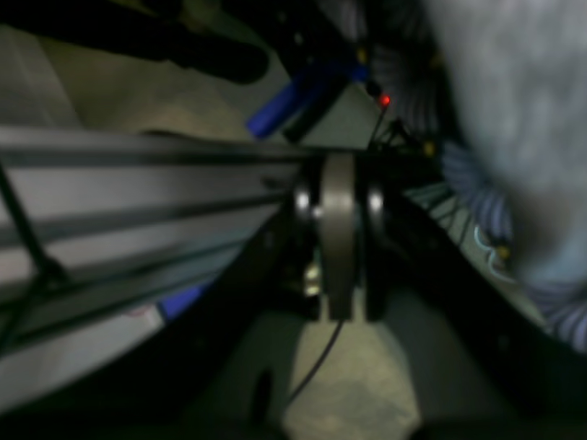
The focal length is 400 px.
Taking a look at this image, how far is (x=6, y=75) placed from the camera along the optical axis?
1.471 meters

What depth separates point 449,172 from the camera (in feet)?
0.358

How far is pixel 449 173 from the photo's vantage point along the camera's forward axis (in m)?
0.109

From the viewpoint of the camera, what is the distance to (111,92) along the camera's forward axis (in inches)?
53.86

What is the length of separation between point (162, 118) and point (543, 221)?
4.209ft

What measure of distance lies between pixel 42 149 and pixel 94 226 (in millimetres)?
31

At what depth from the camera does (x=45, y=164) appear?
0.142 metres

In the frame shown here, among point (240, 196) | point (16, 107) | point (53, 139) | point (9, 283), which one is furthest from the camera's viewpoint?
point (16, 107)

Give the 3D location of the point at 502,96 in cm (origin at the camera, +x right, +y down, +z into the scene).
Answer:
(5.5, -3.2, 9.6)

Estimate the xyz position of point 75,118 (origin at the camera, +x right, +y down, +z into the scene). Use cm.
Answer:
(-75.3, -35.8, 151.2)

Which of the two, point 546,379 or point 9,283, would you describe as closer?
point 546,379

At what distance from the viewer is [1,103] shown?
1.409m

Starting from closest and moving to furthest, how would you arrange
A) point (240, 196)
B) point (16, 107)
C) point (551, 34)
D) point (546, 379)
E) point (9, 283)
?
point (546, 379)
point (551, 34)
point (9, 283)
point (240, 196)
point (16, 107)

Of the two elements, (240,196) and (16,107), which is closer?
(240,196)

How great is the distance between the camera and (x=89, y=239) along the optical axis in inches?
5.49

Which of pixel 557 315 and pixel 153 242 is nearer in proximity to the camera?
pixel 557 315

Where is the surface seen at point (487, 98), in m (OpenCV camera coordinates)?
(0.051, -0.032, 0.098)

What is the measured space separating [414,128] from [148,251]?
10.4cm

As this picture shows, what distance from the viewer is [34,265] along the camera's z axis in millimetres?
123

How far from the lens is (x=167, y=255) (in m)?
0.162

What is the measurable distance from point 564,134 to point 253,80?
102.1 cm

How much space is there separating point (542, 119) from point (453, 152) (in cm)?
2.4

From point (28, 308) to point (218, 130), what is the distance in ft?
3.456
